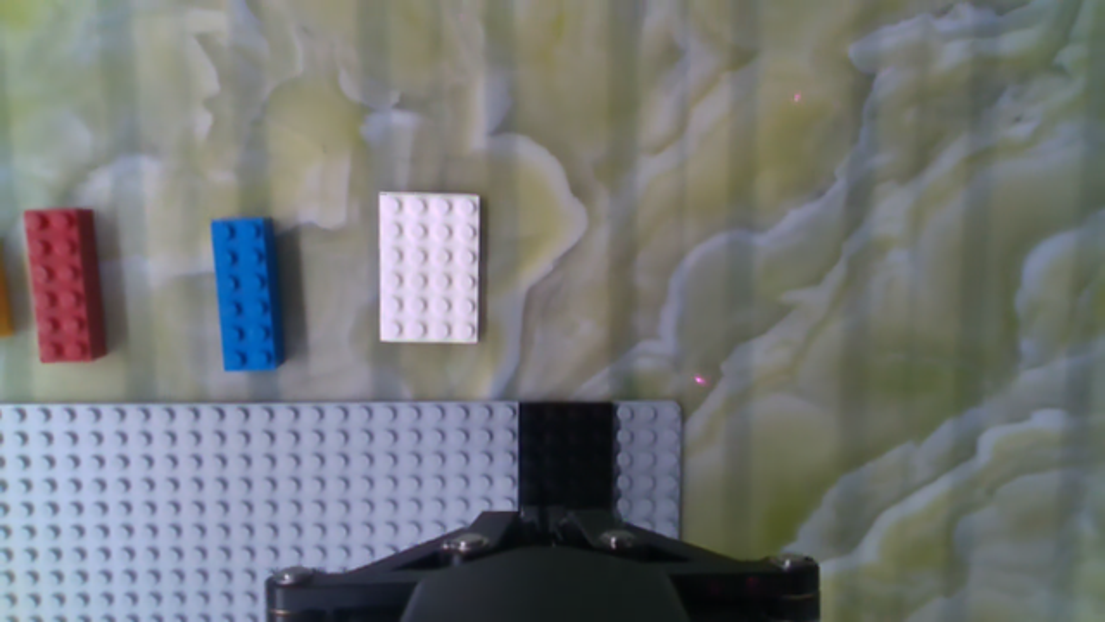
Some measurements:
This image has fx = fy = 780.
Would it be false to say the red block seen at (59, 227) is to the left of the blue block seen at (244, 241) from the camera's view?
No.
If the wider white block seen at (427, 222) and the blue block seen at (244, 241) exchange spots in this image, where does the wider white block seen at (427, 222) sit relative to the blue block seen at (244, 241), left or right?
Left.
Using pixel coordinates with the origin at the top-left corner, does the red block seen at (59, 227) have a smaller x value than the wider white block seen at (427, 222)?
Yes.
